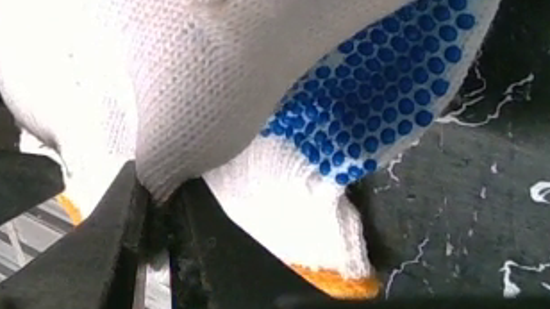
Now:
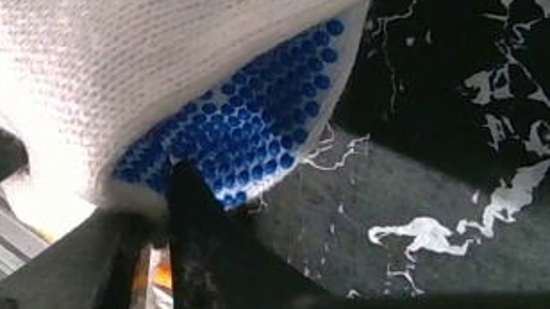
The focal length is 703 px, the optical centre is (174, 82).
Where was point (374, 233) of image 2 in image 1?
[537, 190]
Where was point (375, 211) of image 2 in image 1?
[540, 164]
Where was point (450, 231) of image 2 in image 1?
out of view
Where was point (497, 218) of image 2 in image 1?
out of view
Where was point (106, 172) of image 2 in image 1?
moved
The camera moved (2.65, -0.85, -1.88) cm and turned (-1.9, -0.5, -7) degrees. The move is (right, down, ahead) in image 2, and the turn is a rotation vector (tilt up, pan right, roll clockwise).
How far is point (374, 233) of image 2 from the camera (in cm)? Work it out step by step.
In image 1: (537, 190)
Lens distortion: small
Without the rotation = (537, 190) rotated by (1.9, 0.5, 7) degrees = (528, 210)
Shift in x = 528 − 374 = 154 px
Pixels from centre = 528 − 174 = 354 px
Depth = (focal length × move right − pixels from centre × move ahead) ÷ shift = (703 × 2.65 − 354 × (-1.88)) ÷ 154 = (1862.95 − (-665.52)) ÷ 154 = 2528.47 ÷ 154 = 16.4 cm
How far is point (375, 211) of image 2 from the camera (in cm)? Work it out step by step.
In image 1: (540, 164)
Lens distortion: small
Without the rotation = (540, 164) rotated by (1.9, 0.5, 7) degrees = (535, 185)
Shift in x = 535 − 375 = 160 px
Pixels from centre = 535 − 174 = 361 px
Depth = (focal length × move right − pixels from centre × move ahead) ÷ shift = (703 × 2.65 − 361 × (-1.88)) ÷ 160 = (1862.95 − (-678.68)) ÷ 160 = 2541.63 ÷ 160 = 15.9 cm
